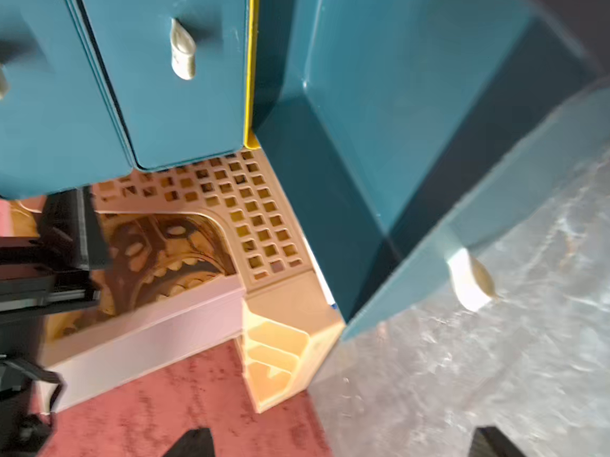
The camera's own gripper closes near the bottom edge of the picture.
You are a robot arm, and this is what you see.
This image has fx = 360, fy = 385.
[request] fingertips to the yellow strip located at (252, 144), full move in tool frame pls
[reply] Left by 66 mm, up by 33 mm, forward by 212 mm.
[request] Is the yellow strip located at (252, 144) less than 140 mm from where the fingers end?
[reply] No.
